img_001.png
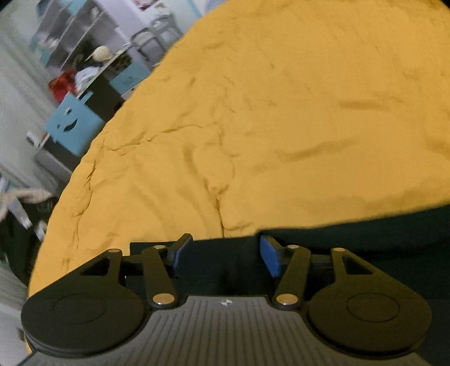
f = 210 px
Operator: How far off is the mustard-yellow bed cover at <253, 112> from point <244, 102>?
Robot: 4.3 cm.
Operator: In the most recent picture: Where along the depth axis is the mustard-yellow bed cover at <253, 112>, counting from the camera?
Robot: 31.8 cm.
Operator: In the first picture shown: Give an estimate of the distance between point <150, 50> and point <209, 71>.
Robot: 126.0 cm.
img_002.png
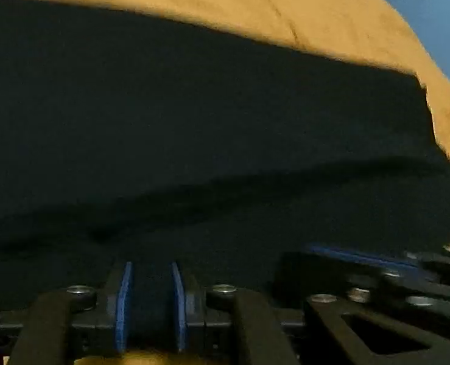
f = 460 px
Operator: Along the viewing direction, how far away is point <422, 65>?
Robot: 55.6 cm.
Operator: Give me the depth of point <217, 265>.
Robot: 20.1 cm.
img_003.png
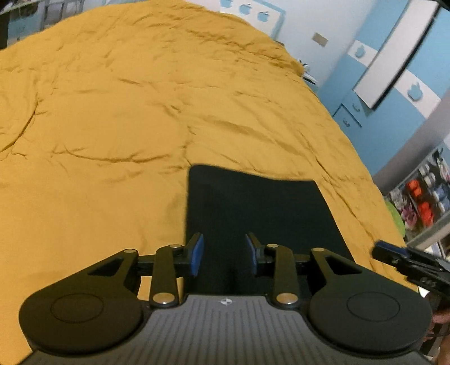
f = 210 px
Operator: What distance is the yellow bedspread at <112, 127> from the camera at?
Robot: 32.0 cm.
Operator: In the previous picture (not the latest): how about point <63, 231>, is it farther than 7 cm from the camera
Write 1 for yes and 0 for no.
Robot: 1
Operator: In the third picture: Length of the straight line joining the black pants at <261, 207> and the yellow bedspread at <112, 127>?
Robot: 28.5 cm.
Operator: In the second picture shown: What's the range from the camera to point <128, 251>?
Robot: 19.1 cm.
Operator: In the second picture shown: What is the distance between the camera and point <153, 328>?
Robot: 16.9 cm.
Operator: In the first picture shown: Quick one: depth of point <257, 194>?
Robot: 23.6 cm.
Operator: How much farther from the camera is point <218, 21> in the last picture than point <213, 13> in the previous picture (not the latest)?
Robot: 67.9 cm.
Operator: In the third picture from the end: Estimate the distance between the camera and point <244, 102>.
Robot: 34.6 cm.
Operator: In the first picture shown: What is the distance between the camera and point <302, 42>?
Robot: 39.3 cm.
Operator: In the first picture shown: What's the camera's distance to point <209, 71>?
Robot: 49.7 cm.
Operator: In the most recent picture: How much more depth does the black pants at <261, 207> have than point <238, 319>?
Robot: 21.8 cm.
